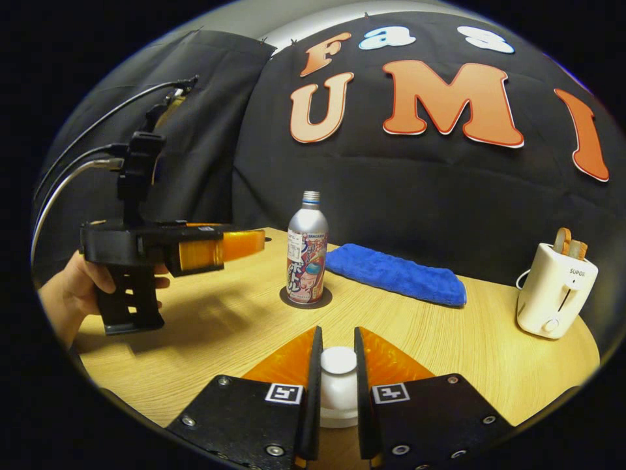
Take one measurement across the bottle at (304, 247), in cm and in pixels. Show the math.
Actual size ≈ 5.7 cm
Opposite edges: (288, 247), (326, 248)
Size in pixels = √((326 − 288)² + (248 − 247)²) = 38 px
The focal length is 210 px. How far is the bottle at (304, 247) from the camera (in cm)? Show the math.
Distance from the camera = focal length × actual size ÷ size in pixels = 210 × 5.7 ÷ 38 = 31.5 cm
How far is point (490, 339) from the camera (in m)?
0.22
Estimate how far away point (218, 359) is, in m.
0.18
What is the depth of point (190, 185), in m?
0.75
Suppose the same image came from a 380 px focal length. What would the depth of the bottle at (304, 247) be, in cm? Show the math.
Distance from the camera = focal length × actual size ÷ size in pixels = 380 × 5.7 ÷ 38 = 57.0 cm
